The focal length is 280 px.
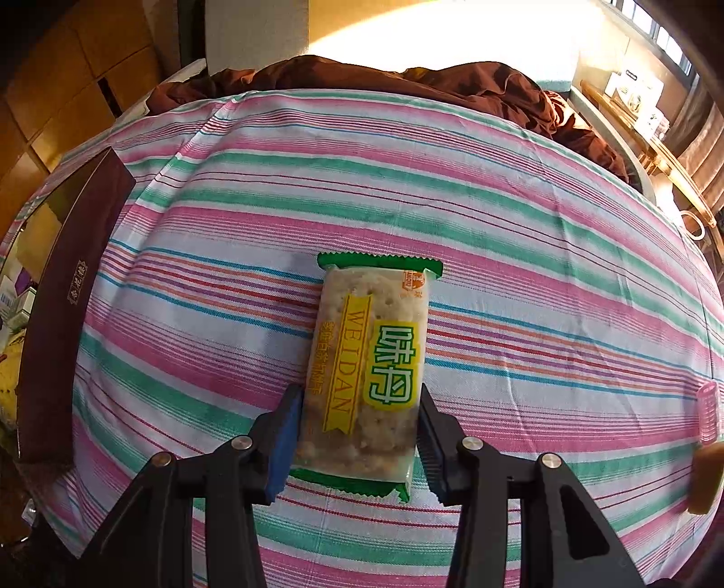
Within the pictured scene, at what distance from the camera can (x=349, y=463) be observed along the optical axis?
96mm

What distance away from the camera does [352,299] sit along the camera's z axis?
0.12 m

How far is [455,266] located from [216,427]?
0.503 feet

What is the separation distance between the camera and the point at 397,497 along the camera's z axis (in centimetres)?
10.4

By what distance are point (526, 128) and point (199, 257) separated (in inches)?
19.53

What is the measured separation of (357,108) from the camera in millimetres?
219

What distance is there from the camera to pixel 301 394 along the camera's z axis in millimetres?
109

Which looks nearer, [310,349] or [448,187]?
[310,349]

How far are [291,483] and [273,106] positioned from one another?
1.057 feet

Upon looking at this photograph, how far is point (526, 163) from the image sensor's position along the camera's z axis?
19.4 cm

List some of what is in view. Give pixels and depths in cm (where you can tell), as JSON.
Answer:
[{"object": "striped cloth", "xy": [498, 226], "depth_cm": 16.3}, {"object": "brown blanket", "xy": [407, 82], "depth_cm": 24.0}, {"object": "pink hair roller", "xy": [708, 412]}, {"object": "green-edged cracker packet", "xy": [369, 362], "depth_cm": 10.8}]

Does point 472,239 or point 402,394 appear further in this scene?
point 472,239

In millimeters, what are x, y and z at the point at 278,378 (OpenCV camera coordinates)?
(-37, 30, 125)

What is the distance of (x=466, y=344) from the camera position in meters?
0.13

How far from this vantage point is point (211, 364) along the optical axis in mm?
127

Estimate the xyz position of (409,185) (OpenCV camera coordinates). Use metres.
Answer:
(0.037, -0.090, 0.175)
